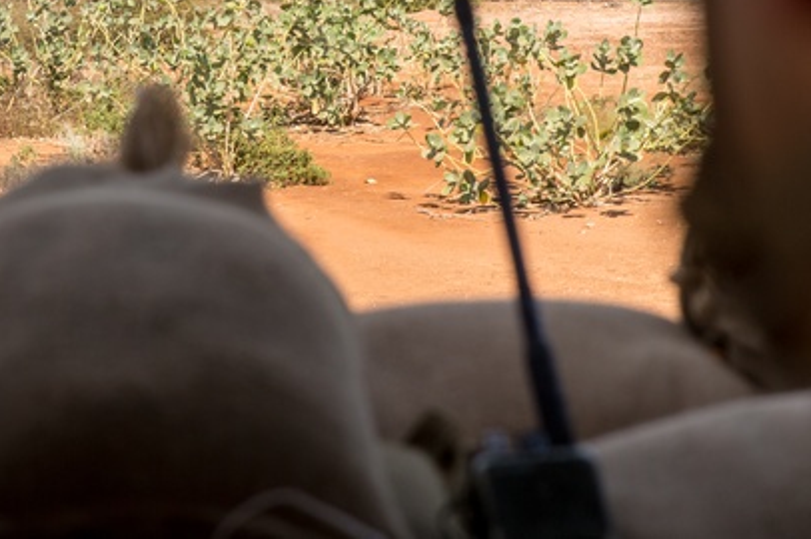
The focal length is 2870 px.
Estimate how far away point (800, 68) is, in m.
1.13
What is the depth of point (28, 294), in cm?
179.9
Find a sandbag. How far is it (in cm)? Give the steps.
Pixel: (494, 368)
Endpoints: (370, 368), (750, 388)
Apparent size = sqrt((750 - 370)^2 + (388 - 368)^2) = 381 px
True size ≈ 28.6 cm
Distance from the camera = focal length * true size / apparent size = 2870 * 28.6 / 381 = 215.4 cm
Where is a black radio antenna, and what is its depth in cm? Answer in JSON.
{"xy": [528, 306], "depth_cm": 167.2}
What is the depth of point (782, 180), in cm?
113.0
